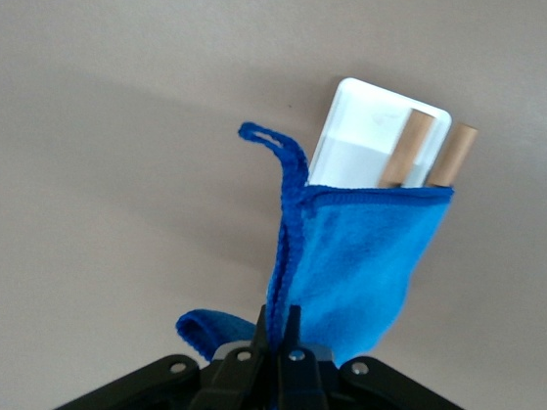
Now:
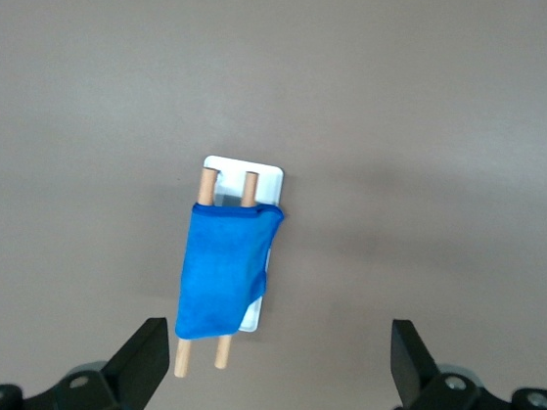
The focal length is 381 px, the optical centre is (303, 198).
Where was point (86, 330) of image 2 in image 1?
[132, 292]
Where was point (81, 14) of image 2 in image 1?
out of view
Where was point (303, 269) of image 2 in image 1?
[438, 254]
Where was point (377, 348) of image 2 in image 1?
[499, 356]
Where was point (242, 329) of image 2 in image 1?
hidden
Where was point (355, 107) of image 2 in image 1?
out of view
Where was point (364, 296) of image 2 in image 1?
[505, 295]
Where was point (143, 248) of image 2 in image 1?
[224, 197]
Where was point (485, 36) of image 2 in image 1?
out of view
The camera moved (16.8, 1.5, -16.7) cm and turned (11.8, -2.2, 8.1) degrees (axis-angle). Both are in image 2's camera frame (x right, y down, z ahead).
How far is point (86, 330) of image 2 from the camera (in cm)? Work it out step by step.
Match in image 1: (132, 292)
Lens distortion: small
Without the rotation = (132, 292) rotated by (-11.8, 2.2, -8.1) degrees = (158, 403)
Shift in y = 403 - 330 = 73 px
Pixels from centre = 403 - 198 = 205 px
Depth = (focal length * move down - pixels from centre * move ahead) / shift = (381 * 1.5 - 205 * (-16.7)) / 73 = (571.5 - (-3423.5)) / 73 = 3995 / 73 = 54.7 cm
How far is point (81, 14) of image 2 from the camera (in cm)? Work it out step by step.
Match in image 1: out of view, so can't triangulate
Estimated depth ~ 49.1 cm
